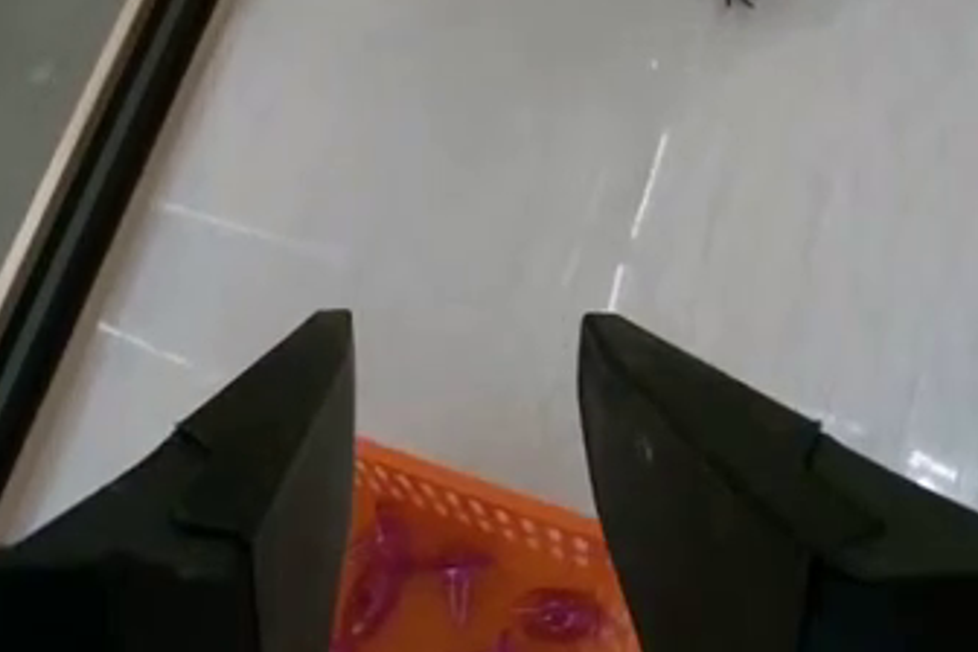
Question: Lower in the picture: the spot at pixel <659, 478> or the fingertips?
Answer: the spot at pixel <659, 478>

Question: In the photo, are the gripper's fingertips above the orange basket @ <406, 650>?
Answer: yes

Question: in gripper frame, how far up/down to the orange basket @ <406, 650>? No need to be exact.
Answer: 17 cm down

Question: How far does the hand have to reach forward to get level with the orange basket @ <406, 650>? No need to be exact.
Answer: 12 cm

